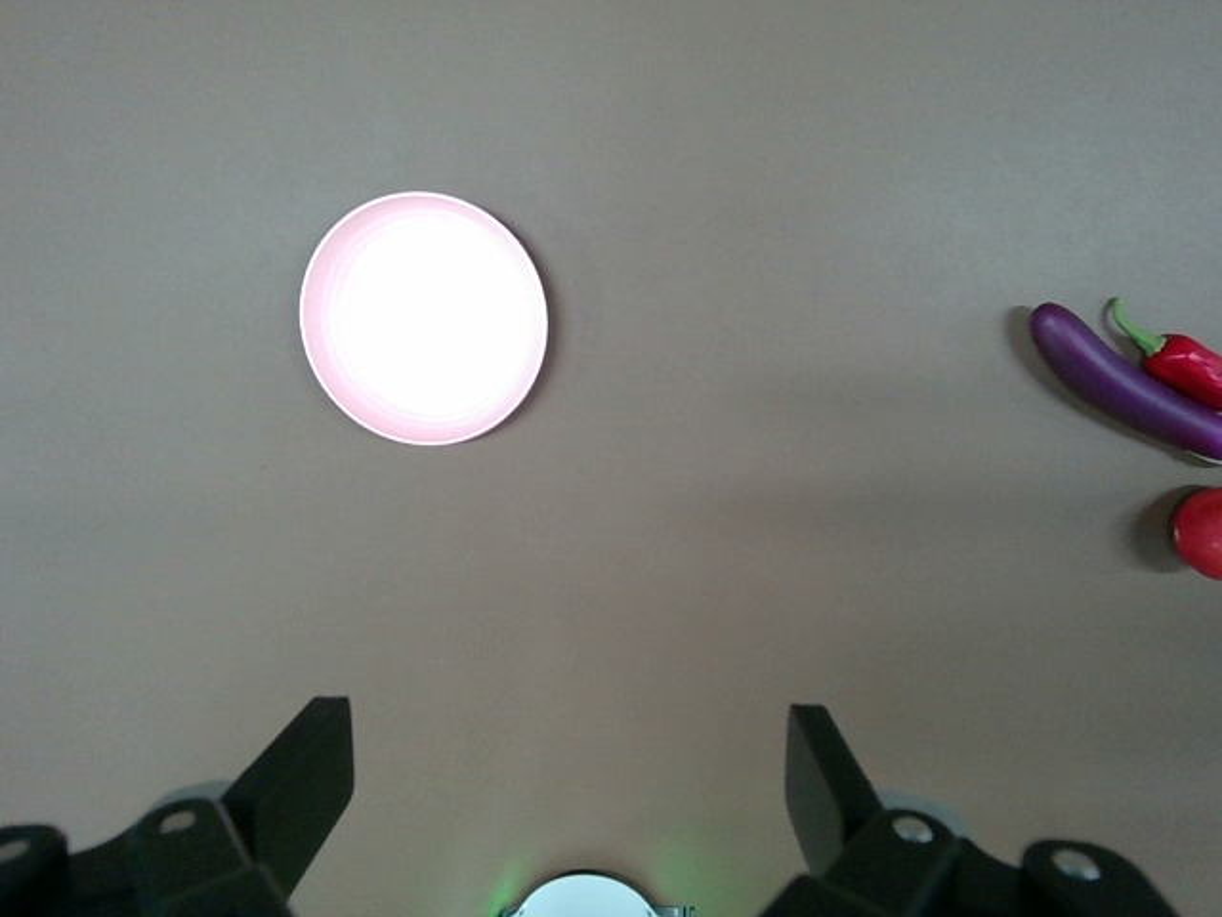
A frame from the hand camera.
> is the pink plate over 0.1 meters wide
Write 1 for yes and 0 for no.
1
